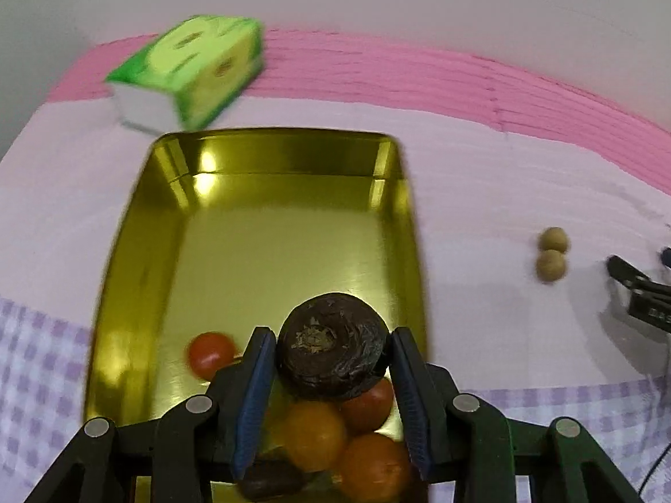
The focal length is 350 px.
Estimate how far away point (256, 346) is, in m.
0.102
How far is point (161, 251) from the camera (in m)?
0.231
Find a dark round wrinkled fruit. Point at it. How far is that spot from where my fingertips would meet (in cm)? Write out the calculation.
Where the fingertips would meet: pixel (331, 339), depth ≈ 13.1 cm
Dark round wrinkled fruit: pixel (333, 339), depth ≈ 11.1 cm
Forward = object depth - fingertip depth = 11.1 - 13.1 = -2.0 cm
Right of the fingertips ≈ 0.1 cm
Down from the fingertips ≈ -0.5 cm
Straight-line distance = √(forward² + right² + down²) = √((-2.0)² + 0.1² + (-0.5)²) = 2.1 cm
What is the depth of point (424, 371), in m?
0.089
